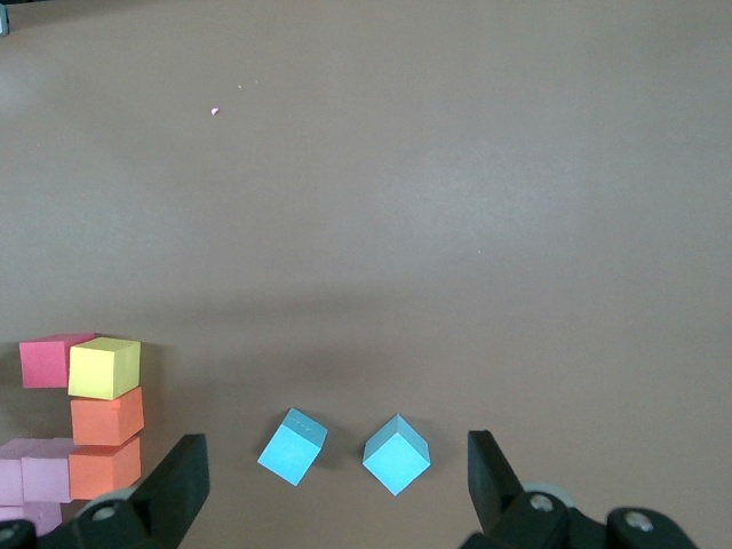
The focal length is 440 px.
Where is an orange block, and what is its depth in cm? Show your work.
Pixel: (103, 422)
Edges: (106, 400), (110, 445)
Size in pixels = √((110 − 106)² + (445 − 400)²) = 45 px
Physical size ≈ 6.0 cm
Depth = focal length × physical size / size in pixels = 440 × 6.0 / 45 = 58.7 cm
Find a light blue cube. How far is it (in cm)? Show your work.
Pixel: (395, 454)
Edges: (375, 434), (418, 476)
Size in pixels = √((418 − 375)² + (476 − 434)²) = 60 px
Physical size ≈ 7.5 cm
Depth = focal length × physical size / size in pixels = 440 × 7.5 / 60 = 55.0 cm
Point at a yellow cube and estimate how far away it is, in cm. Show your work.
Pixel: (103, 363)
Edges: (103, 398), (105, 337)
Size in pixels = √((105 − 103)² + (398 − 337)²) = 61 px
Physical size ≈ 8.2 cm
Depth = focal length × physical size / size in pixels = 440 × 8.2 / 61 = 59.1 cm
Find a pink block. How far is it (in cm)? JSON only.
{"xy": [44, 357], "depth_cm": 55.9}
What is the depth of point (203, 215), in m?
0.59
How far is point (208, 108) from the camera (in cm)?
58.3
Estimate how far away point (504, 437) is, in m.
0.59
